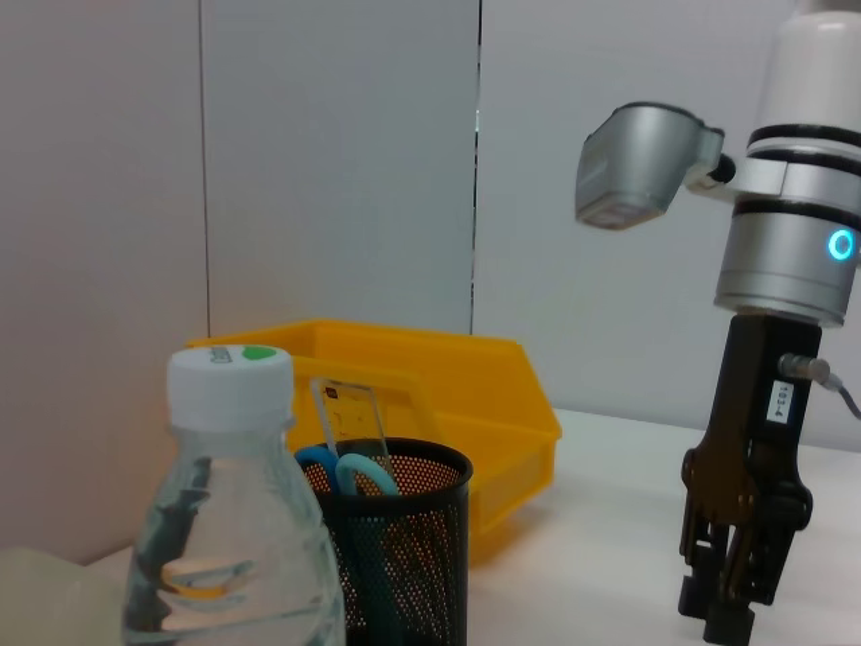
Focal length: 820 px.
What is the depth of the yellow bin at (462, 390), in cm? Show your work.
Real span ≈ 23.0 cm
Edge pixels: (275, 328), (551, 474)
Span in pixels = √((551 − 275)² + (474 − 328)²) = 312 px
Depth = focal length × real span ÷ span in pixels = 820 × 23.0 ÷ 312 = 60.4 cm
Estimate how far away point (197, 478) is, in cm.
20.6
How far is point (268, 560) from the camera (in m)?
0.204
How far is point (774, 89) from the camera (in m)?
0.383
